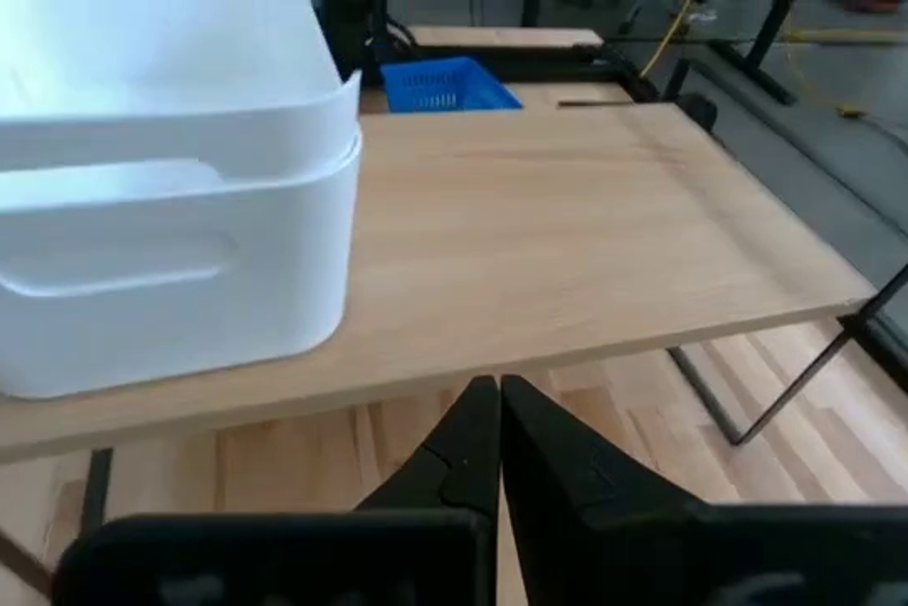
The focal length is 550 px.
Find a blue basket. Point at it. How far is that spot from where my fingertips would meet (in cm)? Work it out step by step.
Where the fingertips would meet: pixel (503, 396), depth ≈ 10.9 cm
Blue basket: pixel (446, 85), depth ≈ 64.5 cm
Ahead = object depth - fingertip depth = 64.5 - 10.9 = 53.6 cm
Right of the fingertips ≈ -1.5 cm
Down from the fingertips ≈ -27.6 cm
Total distance = √(ahead² + right² + down²) = √(53.6² + (-1.5)² + (-27.6)²) = 60.3 cm
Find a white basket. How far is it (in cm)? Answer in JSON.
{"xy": [128, 209], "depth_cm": 14.8}
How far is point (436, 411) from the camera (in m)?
0.374
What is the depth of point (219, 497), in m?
0.316
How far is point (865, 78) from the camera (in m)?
3.441
